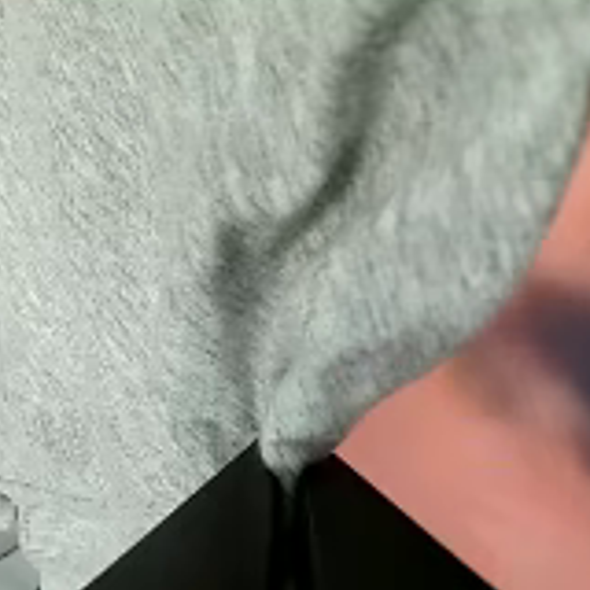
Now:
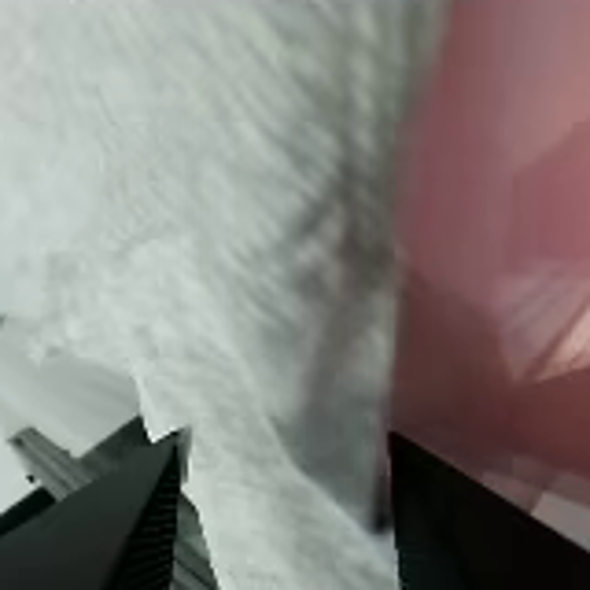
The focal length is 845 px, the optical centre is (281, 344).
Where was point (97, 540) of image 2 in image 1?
on the gripper
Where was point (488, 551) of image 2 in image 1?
on the gripper
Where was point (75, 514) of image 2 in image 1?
on the gripper
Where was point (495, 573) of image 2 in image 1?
on the gripper
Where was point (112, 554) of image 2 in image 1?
on the gripper
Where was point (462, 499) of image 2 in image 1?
on the gripper
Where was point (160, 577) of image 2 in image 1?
on the gripper
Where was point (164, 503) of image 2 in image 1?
on the gripper
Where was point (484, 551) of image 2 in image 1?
on the gripper
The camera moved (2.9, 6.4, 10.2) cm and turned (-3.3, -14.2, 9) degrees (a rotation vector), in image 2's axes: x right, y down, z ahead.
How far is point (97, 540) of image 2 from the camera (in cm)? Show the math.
In image 1: it moves with the camera, so can't triangulate
Depth by eye ≈ 13.8 cm
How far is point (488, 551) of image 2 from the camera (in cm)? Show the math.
In image 1: it moves with the camera, so can't triangulate
Depth by eye ≈ 14.0 cm
